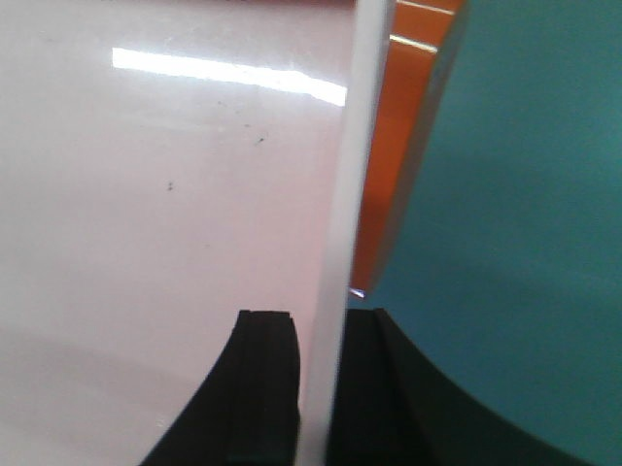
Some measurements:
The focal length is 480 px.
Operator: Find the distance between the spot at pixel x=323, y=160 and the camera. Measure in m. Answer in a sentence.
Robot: The spot at pixel x=323, y=160 lies at roughly 0.192 metres from the camera.
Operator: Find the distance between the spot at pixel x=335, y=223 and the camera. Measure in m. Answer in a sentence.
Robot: The spot at pixel x=335, y=223 lies at roughly 0.117 metres from the camera.
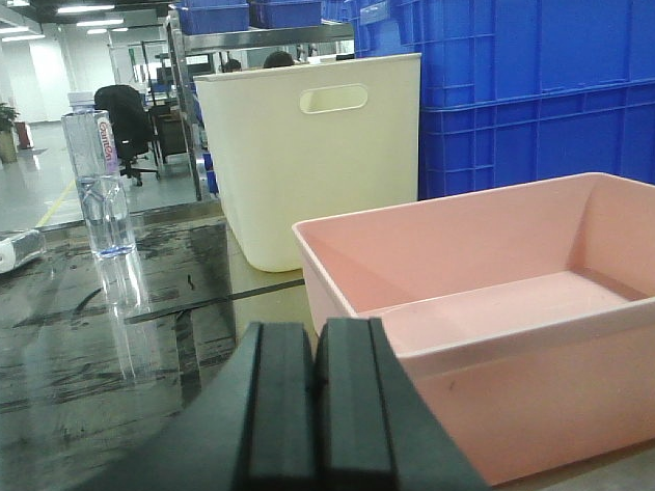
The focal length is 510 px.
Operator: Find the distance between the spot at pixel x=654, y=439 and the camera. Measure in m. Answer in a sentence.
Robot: The spot at pixel x=654, y=439 lies at roughly 0.321 metres from the camera.
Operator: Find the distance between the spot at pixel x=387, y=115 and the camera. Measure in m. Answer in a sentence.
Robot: The spot at pixel x=387, y=115 lies at roughly 0.571 metres from the camera.
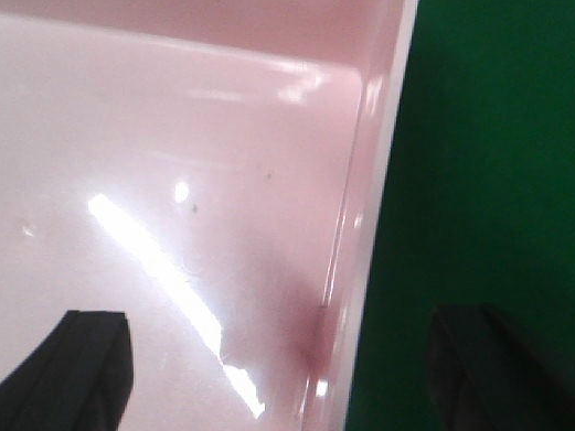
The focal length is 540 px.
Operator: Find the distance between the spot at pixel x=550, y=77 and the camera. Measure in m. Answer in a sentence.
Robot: The spot at pixel x=550, y=77 lies at roughly 0.288 metres from the camera.
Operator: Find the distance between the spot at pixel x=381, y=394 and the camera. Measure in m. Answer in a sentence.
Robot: The spot at pixel x=381, y=394 lies at roughly 0.266 metres from the camera.
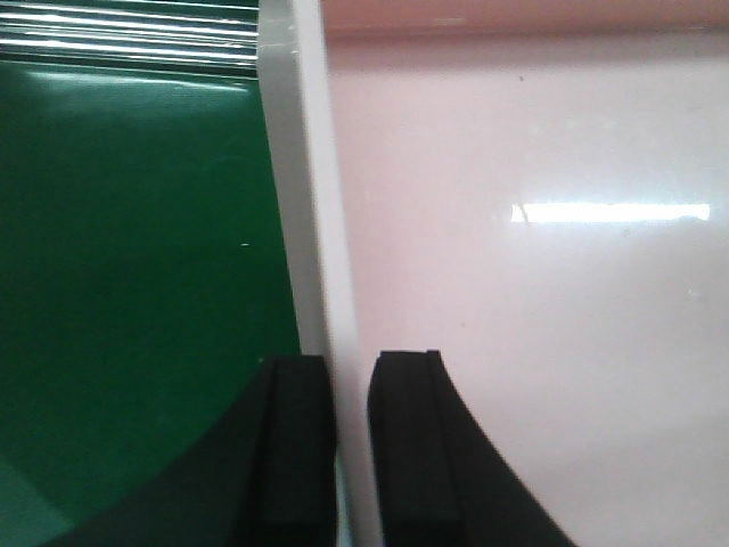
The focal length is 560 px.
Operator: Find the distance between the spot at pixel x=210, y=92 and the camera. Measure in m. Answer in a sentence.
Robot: The spot at pixel x=210, y=92 lies at roughly 0.532 metres from the camera.
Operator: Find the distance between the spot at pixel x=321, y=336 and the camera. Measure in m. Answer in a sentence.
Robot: The spot at pixel x=321, y=336 lies at roughly 0.121 metres from the camera.
